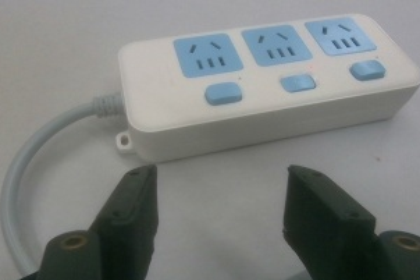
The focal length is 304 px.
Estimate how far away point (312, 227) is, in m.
0.082
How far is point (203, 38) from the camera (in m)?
0.180
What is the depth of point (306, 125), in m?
0.171
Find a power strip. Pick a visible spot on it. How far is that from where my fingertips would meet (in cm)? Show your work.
Where the fingertips would meet: at (219, 184), depth ≈ 11.2 cm
Power strip: at (270, 77), depth ≈ 16.4 cm
Forward = object depth − fingertip depth = 16.4 − 11.2 = 5.2 cm
Right of the fingertips ≈ 3.2 cm
Down from the fingertips ≈ -5.5 cm
Total distance = √(forward² + right² + down²) = √(5.2² + 3.2² + (-5.5)²) = 8.2 cm
